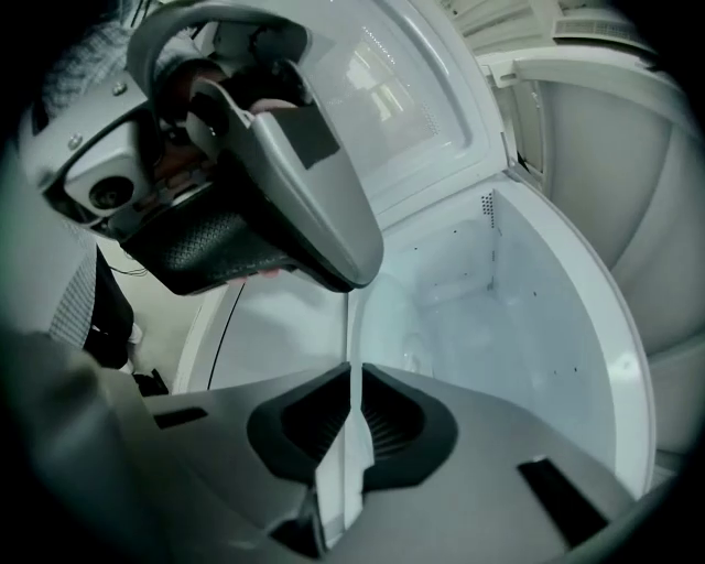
| 3D dist the point at (435,147) to the point at (472,219) | 10 cm |
| depth of the point at (472,219) | 18 cm |
| sensor-to-point at (368,223) distance | 8 cm |
| camera range to the point at (321,253) | 8 cm |
| the point at (294,229)/the point at (435,147) farther from lens | the point at (435,147) |
